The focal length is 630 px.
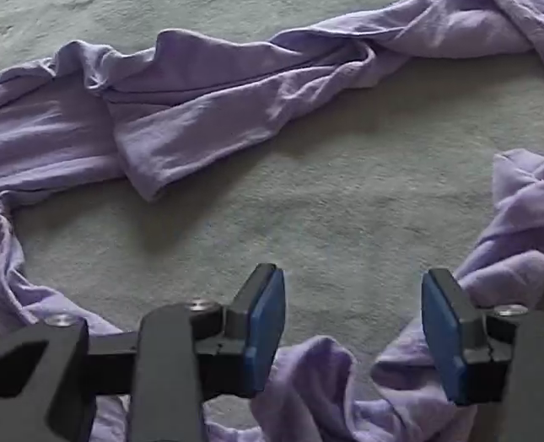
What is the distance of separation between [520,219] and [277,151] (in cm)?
12.5

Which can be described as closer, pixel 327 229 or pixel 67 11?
pixel 327 229

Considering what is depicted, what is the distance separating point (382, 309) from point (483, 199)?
0.063 m

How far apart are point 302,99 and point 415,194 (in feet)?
0.238

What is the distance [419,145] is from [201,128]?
10.1 centimetres

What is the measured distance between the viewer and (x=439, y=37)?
28.7 cm

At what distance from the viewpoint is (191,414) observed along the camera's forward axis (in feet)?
0.241

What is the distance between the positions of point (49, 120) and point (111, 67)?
0.062m

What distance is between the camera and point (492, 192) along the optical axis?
0.806 ft

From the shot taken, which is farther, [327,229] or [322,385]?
[327,229]

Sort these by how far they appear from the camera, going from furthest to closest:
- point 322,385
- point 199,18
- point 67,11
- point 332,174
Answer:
point 67,11, point 199,18, point 332,174, point 322,385

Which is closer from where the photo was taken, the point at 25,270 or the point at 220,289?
the point at 220,289

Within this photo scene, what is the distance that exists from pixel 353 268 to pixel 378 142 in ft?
0.213

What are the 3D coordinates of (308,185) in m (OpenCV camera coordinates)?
(0.016, -0.015, 0.274)

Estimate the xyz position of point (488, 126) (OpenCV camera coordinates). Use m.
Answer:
(0.096, -0.041, 0.265)

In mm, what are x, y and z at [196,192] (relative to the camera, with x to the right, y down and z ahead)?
(-35, -13, 291)

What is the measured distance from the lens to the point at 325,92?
0.949 feet

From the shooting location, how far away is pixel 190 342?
0.094 metres

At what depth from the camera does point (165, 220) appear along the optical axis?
28.7cm

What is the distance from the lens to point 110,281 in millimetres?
276

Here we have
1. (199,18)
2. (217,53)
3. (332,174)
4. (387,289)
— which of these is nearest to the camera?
(387,289)

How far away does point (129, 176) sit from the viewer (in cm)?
28.9

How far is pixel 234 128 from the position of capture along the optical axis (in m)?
0.294
